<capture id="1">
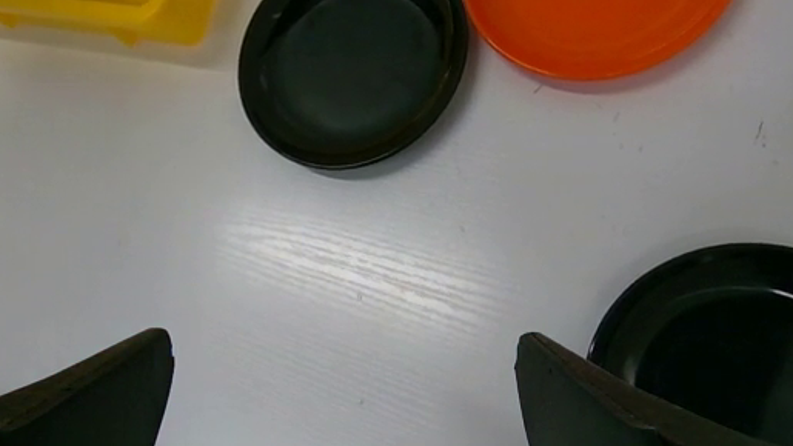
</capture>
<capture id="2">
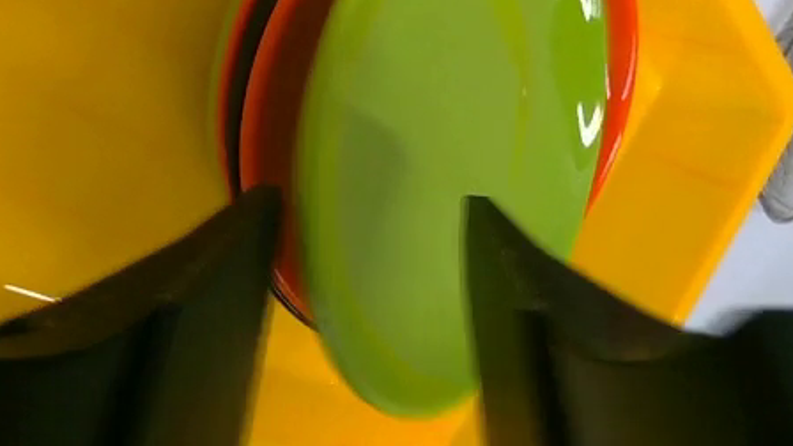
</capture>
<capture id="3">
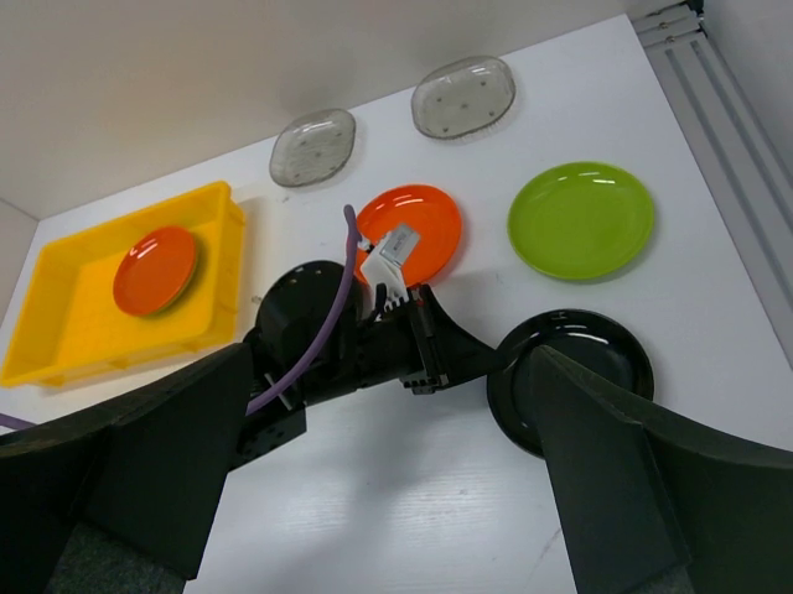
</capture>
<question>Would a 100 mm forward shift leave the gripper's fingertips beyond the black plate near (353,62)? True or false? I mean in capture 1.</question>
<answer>false</answer>
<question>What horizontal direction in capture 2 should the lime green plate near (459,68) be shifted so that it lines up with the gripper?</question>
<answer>left</answer>
